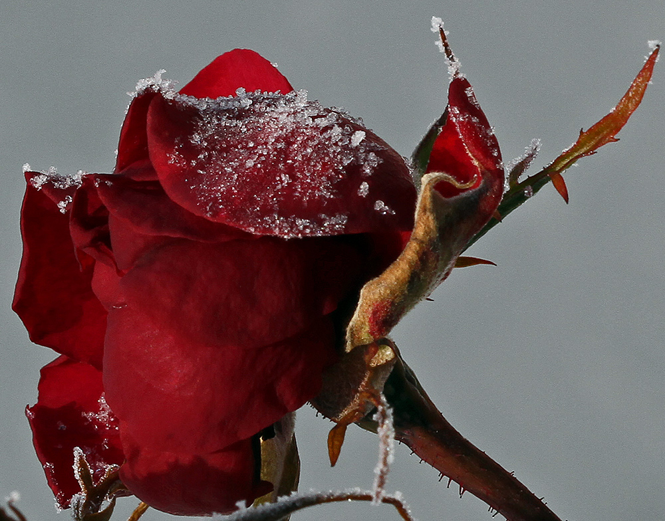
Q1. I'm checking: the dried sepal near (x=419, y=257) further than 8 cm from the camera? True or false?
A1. True

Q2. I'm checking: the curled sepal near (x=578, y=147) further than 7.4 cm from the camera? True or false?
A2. True

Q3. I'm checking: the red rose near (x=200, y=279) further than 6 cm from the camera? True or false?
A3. True

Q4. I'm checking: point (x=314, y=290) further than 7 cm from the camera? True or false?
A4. True

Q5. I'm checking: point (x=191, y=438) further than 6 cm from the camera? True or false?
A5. True

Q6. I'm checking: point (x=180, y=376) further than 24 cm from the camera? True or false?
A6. False

